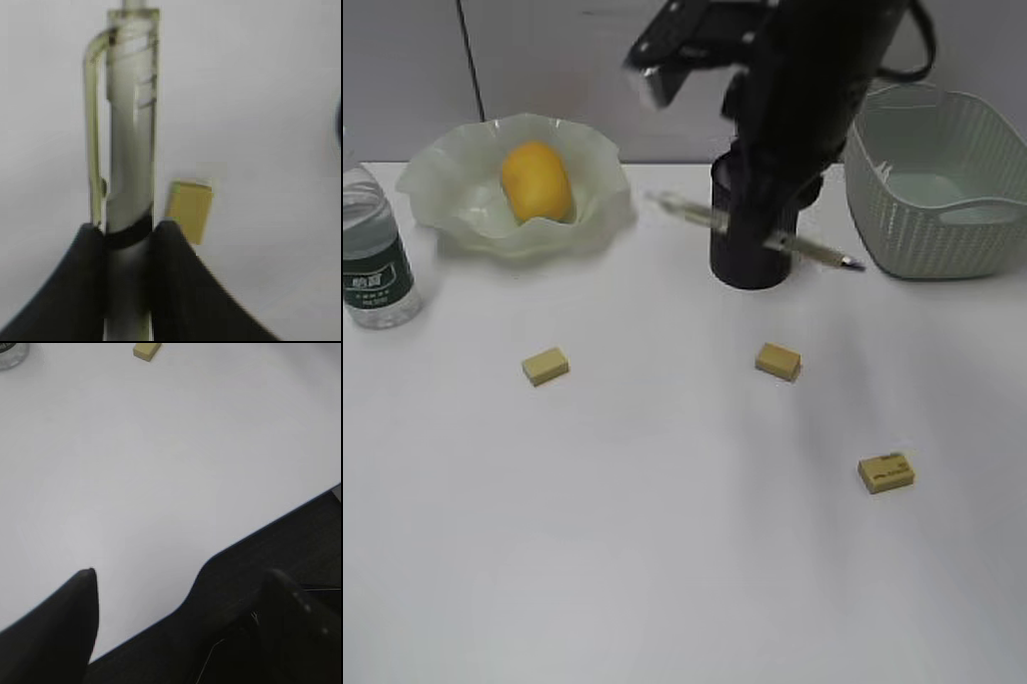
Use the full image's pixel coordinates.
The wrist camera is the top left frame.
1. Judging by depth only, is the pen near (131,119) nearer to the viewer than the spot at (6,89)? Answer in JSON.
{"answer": true}
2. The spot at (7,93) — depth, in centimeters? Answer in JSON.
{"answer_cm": 24.7}
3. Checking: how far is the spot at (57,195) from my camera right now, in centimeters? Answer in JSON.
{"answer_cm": 26.3}
